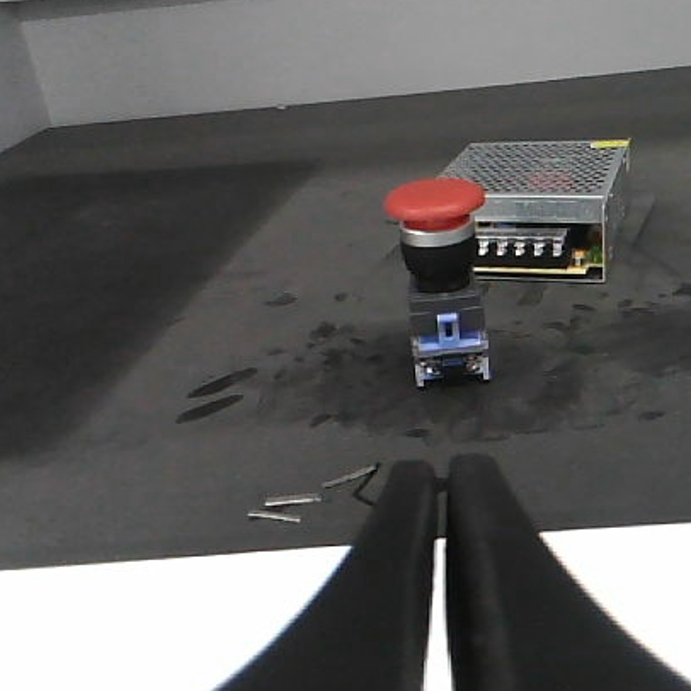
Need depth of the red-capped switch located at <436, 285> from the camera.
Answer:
Its depth is about 12.7 inches.
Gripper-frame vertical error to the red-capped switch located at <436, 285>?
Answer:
It's 1.6 inches down.
